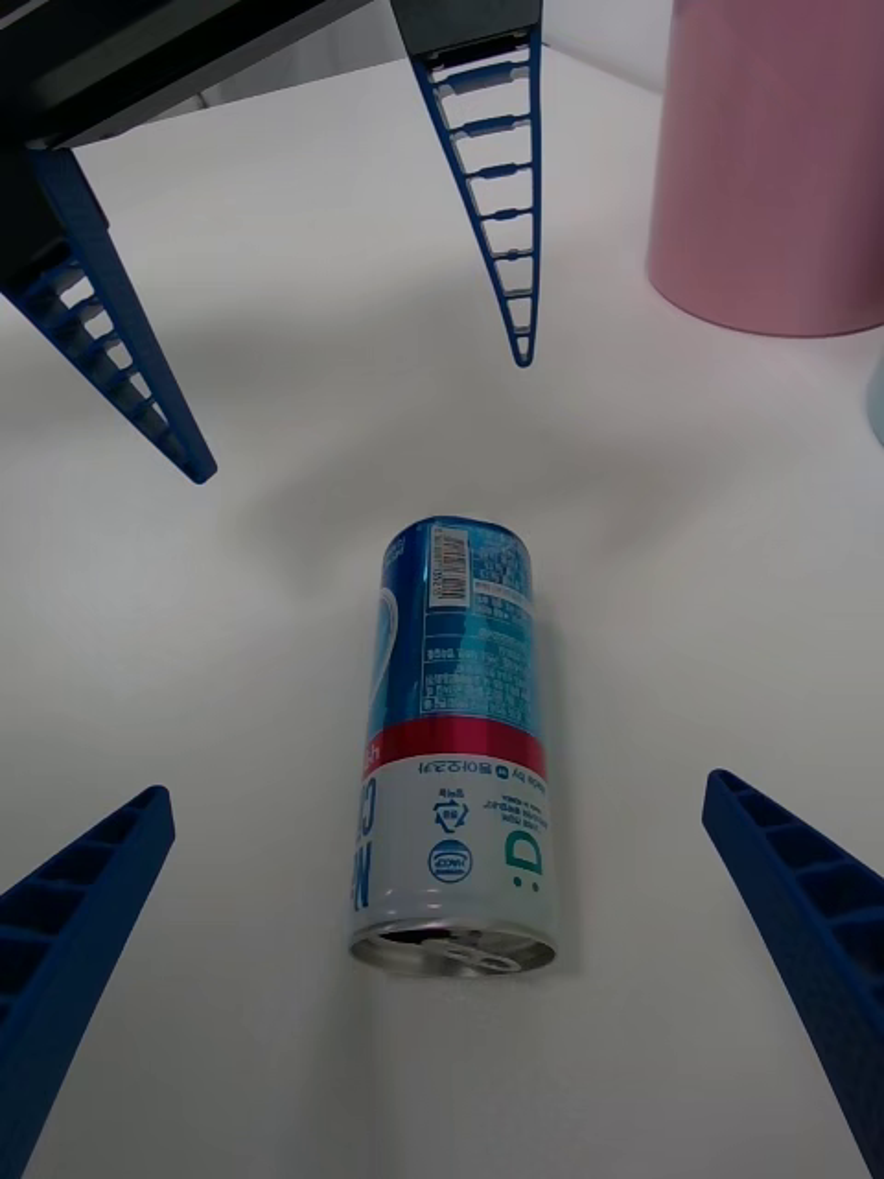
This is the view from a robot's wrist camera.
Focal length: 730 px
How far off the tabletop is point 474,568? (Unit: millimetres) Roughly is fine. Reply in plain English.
Relative to the tabletop, the height of point 474,568 is 49 mm.
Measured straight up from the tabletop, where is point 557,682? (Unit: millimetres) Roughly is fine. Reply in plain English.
Measured up from the tabletop, point 557,682 is at 0 mm.
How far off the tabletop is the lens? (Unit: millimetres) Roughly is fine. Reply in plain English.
The lens's height over the tabletop is 219 mm.
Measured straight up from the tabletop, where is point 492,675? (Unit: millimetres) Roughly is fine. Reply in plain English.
Point 492,675 is 46 mm above the tabletop.
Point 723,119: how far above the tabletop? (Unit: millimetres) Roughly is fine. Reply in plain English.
Relative to the tabletop, the height of point 723,119 is 95 mm.
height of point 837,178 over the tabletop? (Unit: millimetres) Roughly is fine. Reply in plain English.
Point 837,178 is 76 mm above the tabletop.
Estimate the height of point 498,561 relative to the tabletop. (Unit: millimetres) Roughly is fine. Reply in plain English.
Relative to the tabletop, the height of point 498,561 is 45 mm.
